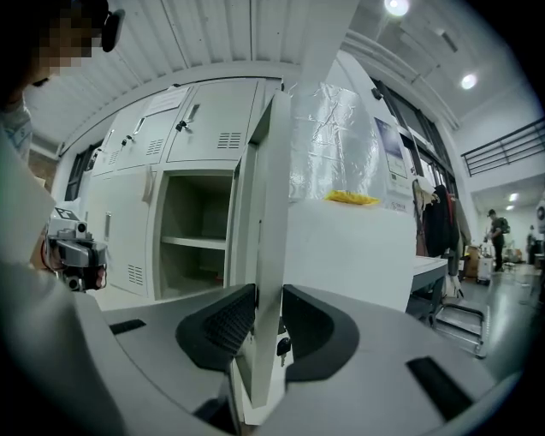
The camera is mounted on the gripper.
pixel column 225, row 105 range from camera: 36.9 cm
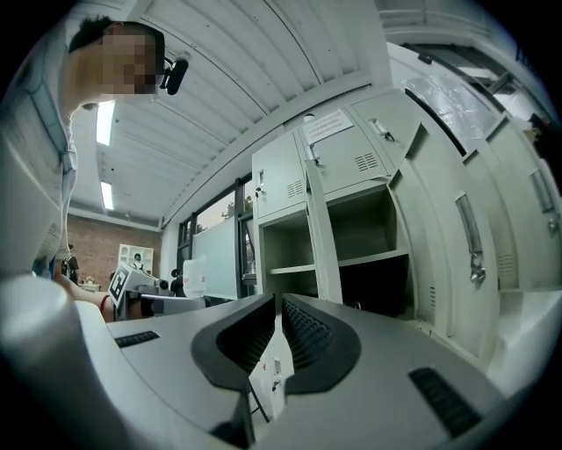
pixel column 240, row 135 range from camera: 161.5 cm
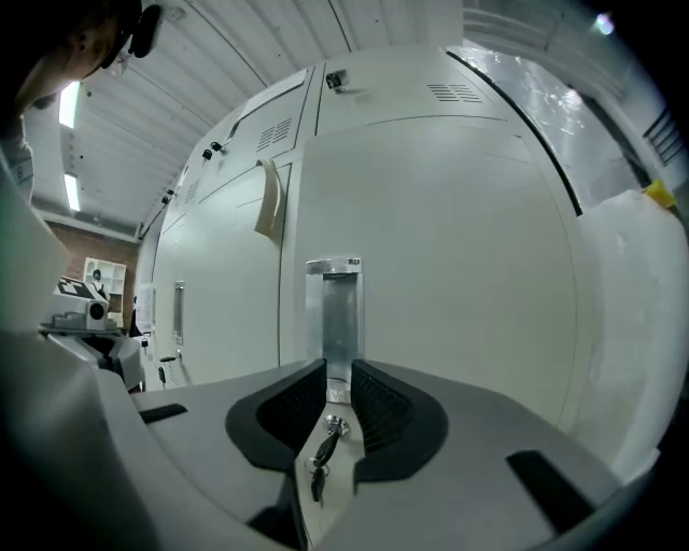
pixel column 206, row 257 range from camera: 21.3 cm
